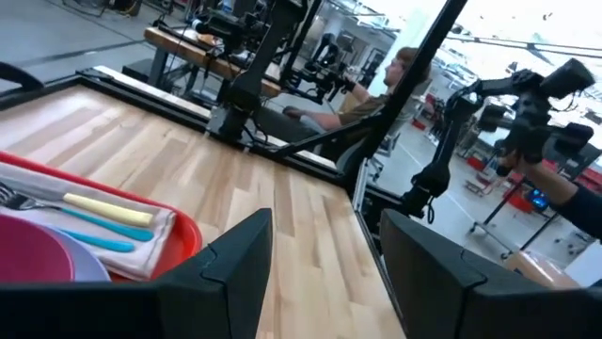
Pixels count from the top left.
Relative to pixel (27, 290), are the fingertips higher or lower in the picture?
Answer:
Higher.
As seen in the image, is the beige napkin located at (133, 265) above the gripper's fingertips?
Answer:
No.
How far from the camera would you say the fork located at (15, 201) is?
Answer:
36.2 centimetres.
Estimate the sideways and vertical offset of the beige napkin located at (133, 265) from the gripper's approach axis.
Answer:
20.9 centimetres left, then 16.7 centimetres down.
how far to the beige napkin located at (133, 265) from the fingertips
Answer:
33.2 centimetres.
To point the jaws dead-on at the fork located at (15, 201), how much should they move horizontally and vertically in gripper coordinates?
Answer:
35.6 centimetres left, then 10.2 centimetres down.
